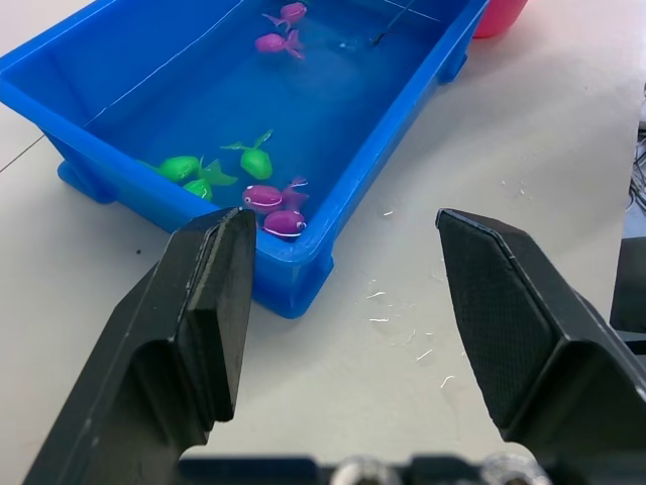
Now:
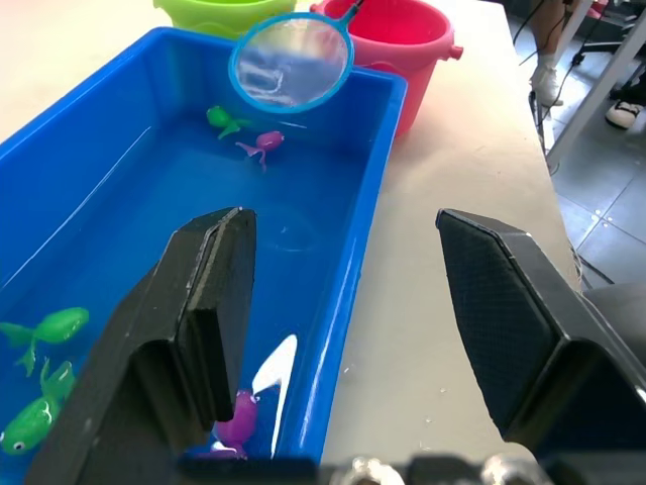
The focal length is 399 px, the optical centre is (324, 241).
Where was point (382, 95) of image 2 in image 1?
out of view
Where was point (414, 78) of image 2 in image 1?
out of view
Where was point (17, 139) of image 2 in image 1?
out of view
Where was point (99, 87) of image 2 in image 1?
out of view
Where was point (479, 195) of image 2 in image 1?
[557, 105]
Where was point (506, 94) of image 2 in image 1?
[630, 10]
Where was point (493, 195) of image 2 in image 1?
[571, 107]
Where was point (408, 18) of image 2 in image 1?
out of view
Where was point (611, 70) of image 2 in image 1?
out of view
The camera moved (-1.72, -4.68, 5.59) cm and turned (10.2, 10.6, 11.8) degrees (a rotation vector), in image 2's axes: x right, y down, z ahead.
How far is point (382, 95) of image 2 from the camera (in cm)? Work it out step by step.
Match in image 1: out of view, so can't triangulate
Depth ~ 27.7 cm
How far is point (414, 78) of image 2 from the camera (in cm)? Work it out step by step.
Match in image 1: out of view, so can't triangulate
Depth ~ 30.6 cm
